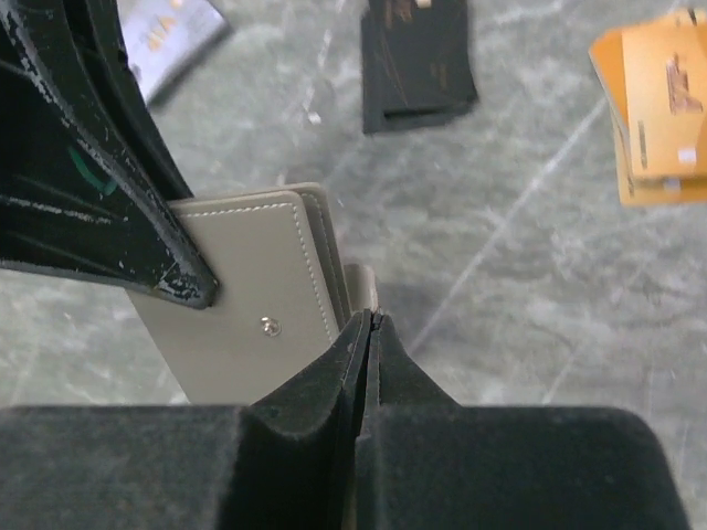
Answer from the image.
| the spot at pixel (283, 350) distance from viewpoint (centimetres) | 19 |
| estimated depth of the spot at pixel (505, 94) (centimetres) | 28 |
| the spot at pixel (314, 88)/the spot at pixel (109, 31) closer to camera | spot at pixel (109, 31) |
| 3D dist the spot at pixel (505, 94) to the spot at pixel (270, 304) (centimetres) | 20 |
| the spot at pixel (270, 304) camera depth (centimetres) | 18 |
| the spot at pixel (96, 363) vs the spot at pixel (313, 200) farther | spot at pixel (96, 363) |
